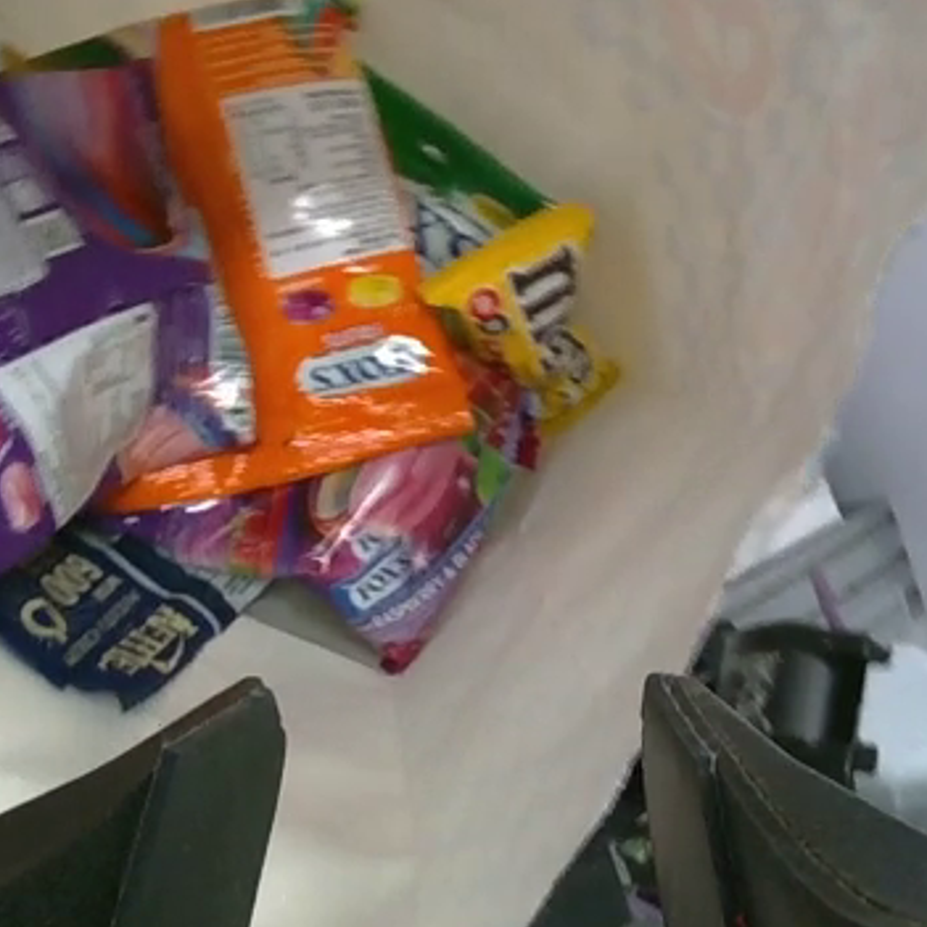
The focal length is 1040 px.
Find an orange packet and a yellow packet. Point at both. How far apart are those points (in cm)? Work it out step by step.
Orange packet: pixel (273, 133), depth ≈ 34.8 cm
Yellow packet: pixel (508, 291), depth ≈ 37.0 cm
Difference across the image ≈ 9.3 cm
Depth difference = 37.0 − 34.8 = 2.2 cm
Total distance = √(difference across the image² + depth difference²) = √(9.3² + 2.2²) = 9.6 cm
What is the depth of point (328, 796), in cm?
32.4
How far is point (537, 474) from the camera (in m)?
0.41
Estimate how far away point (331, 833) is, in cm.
30.8
